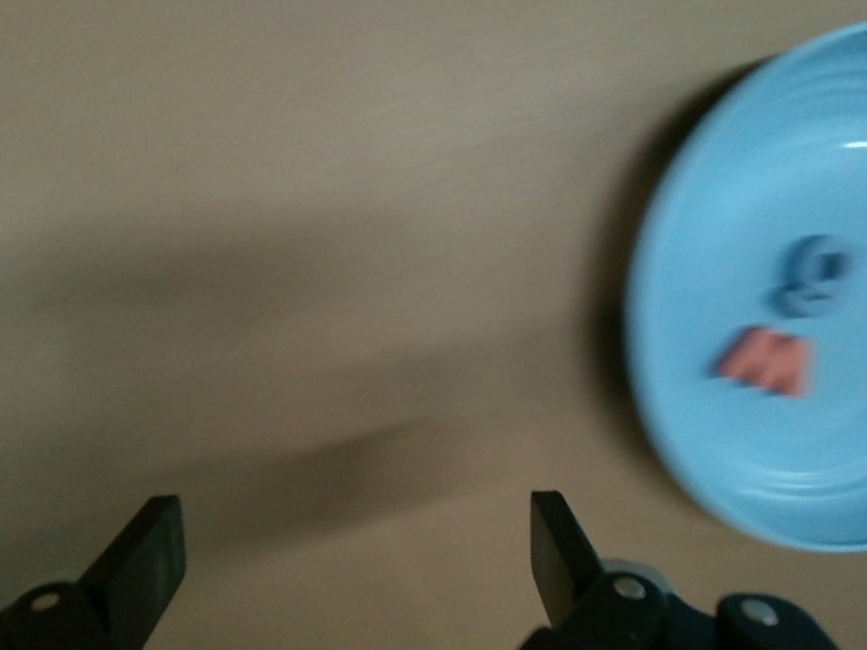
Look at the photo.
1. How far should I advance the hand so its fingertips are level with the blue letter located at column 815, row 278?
70 millimetres
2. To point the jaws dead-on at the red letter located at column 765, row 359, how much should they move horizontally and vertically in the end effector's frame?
155 millimetres to the right and 24 millimetres up
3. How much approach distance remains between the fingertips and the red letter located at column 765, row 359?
66 millimetres
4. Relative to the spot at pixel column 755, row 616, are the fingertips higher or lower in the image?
higher
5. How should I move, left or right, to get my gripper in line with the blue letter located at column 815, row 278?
right
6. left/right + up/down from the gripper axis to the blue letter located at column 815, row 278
175 millimetres to the right and 55 millimetres up
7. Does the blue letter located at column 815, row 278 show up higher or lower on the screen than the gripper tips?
higher
